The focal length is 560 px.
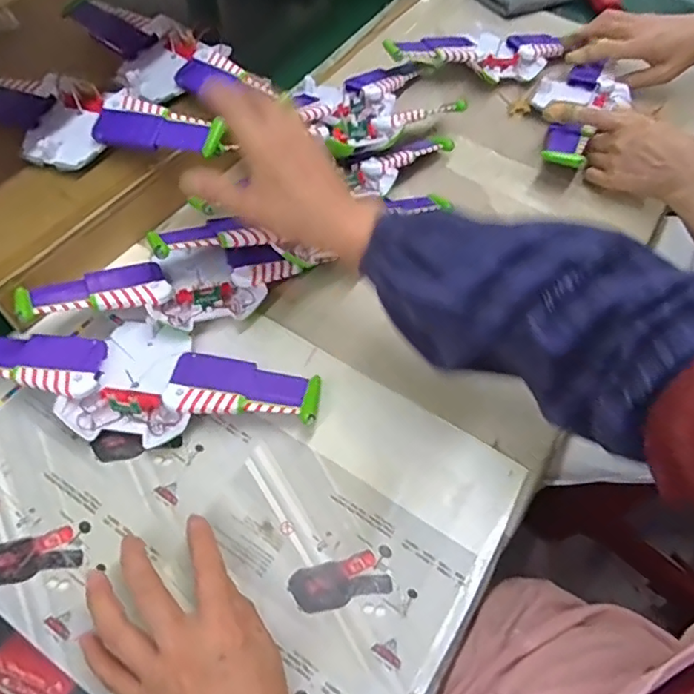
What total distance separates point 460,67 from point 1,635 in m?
0.718

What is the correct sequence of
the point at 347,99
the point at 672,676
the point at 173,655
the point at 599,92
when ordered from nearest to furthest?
the point at 672,676
the point at 173,655
the point at 347,99
the point at 599,92

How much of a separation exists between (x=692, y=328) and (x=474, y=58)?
490 mm

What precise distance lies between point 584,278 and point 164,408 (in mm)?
316

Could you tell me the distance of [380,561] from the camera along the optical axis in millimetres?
410

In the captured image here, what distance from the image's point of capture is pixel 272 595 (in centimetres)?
39.4

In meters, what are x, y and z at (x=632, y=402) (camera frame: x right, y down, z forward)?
(0.158, 0.031, 0.319)

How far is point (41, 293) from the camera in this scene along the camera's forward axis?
45.6cm

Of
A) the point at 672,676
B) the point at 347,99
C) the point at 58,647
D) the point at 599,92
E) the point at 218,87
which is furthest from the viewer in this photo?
the point at 599,92

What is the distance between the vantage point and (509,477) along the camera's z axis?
44.6 centimetres

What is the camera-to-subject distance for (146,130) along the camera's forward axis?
49.3cm

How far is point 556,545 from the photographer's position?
114.0 cm

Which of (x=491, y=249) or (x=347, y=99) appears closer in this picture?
(x=491, y=249)

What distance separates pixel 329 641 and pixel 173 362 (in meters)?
0.240

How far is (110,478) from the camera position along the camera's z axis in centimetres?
42.8

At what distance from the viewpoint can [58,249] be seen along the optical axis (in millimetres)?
472

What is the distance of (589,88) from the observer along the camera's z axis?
2.232ft

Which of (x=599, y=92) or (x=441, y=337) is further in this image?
(x=599, y=92)

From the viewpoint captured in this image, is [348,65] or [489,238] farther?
[348,65]

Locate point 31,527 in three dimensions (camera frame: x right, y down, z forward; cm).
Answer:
(-23.1, 13.2, 40.4)

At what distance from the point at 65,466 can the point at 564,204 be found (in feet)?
1.764

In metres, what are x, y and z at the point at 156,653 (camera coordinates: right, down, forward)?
(-0.115, 0.185, 0.337)

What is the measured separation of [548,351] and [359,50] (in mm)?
546
